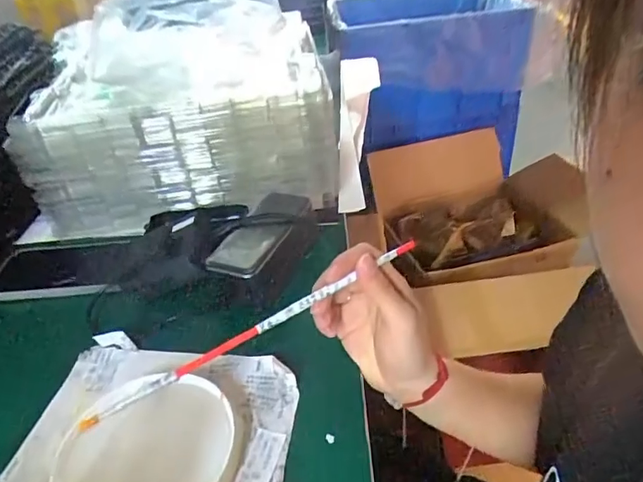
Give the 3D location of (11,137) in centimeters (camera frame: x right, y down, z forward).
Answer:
(-31.0, -10.4, 48.8)

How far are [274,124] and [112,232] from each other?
0.763 feet

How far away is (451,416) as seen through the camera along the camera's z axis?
399 mm

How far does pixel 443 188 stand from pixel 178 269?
1.244 meters

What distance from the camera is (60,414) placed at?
38.7 cm

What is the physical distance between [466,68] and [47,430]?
4.293 feet

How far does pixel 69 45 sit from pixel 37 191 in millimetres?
887

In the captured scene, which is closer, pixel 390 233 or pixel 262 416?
pixel 262 416

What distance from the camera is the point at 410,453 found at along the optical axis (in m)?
0.633

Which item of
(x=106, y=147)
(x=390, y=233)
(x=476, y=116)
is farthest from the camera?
(x=476, y=116)

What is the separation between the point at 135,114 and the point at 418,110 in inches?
39.92

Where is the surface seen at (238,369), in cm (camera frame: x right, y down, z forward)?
(-6.7, 10.4, 39.4)

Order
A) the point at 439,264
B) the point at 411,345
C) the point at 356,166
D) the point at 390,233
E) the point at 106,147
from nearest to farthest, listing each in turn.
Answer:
1. the point at 411,345
2. the point at 106,147
3. the point at 356,166
4. the point at 439,264
5. the point at 390,233

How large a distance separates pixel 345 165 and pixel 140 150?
272 millimetres

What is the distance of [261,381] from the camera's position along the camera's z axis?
1.267ft

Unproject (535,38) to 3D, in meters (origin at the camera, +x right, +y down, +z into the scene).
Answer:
(0.579, -0.548, 1.316)

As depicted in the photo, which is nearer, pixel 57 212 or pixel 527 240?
pixel 57 212

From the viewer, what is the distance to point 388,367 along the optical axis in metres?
0.357

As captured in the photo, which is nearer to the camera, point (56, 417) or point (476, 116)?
point (56, 417)

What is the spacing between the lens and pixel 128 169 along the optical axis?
52.7cm

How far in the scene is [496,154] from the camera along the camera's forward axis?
158.6cm

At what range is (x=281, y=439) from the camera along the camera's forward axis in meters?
0.343

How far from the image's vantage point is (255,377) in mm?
389
